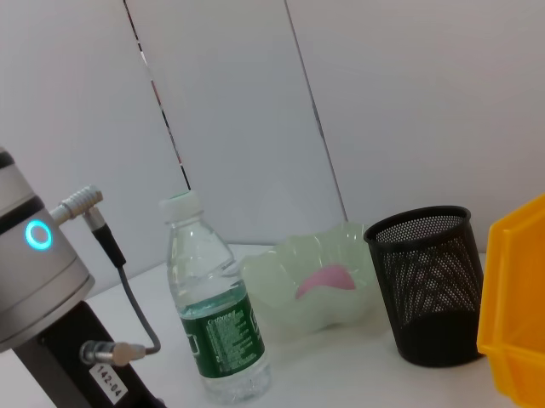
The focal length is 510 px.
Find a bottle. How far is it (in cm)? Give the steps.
Position in the image: (209, 292)
Edge pixels: (178, 310), (244, 286)
Span in pixels = sqrt((244 - 178)**2 + (310 - 286)**2) = 70 px
Actual span ~ 5.7 cm
Distance = focal length * actual span / span in pixels = 510 * 5.7 / 70 = 41.5 cm
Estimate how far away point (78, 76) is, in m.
0.906
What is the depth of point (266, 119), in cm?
78.2
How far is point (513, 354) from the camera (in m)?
0.275
